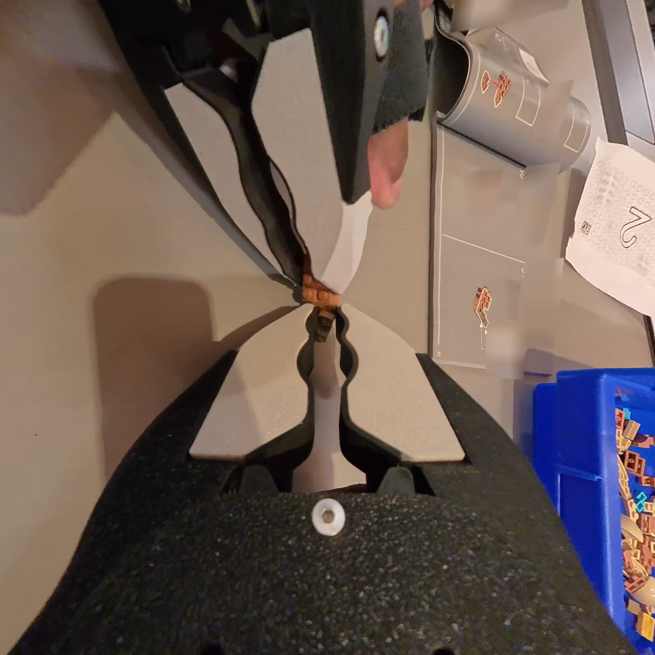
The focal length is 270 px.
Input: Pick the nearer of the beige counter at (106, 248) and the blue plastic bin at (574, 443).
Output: beige counter
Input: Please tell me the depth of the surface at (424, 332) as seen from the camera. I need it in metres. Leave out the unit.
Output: 0.189
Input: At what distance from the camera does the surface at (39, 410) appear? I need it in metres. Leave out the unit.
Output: 0.111
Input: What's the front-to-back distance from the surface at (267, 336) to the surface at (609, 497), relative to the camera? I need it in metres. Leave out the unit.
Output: 0.053
